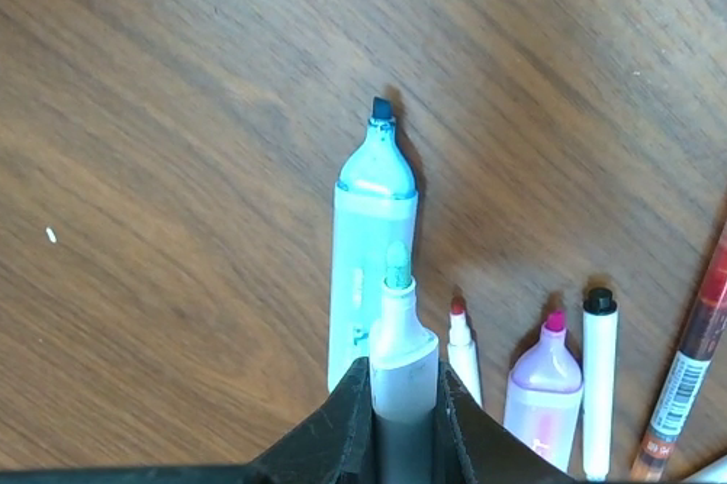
[request] Tell me how far into the scene the white pen at pixel [600, 310] sits, measured from the camera.
1. 16.8 centimeters
2. 116.3 centimeters
3. 32.0 centimeters
4. 61.0 centimeters
[reply] 1. 16.8 centimeters
[request] Which side of the fingers is the white pen at pixel [600, 310] on, and how far over?
1. left 5.7 centimeters
2. right 5.7 centimeters
[reply] 2. right 5.7 centimeters
